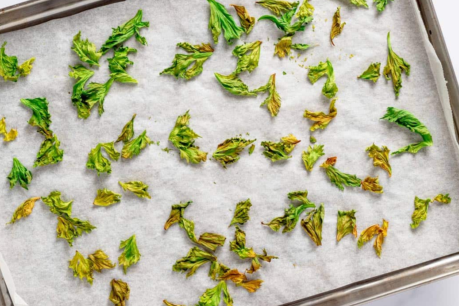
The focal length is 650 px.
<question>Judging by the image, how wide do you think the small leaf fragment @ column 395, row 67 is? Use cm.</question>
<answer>Looks like 2.3 cm.</answer>
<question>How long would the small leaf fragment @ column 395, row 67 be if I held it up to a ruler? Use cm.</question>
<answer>around 5.3 cm</answer>
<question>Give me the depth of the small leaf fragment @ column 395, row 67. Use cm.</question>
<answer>Somewhere near 54.0 cm.</answer>
